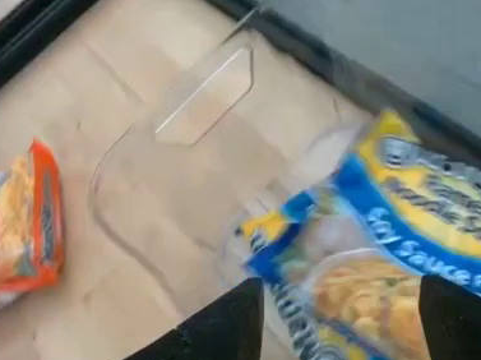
(1) How far are the tips of the gripper jaws from the orange Maruchan noodle packet near (1, 249)?
A) 12 in B) 6 in C) 23 in D) 3 in
Solution: A)
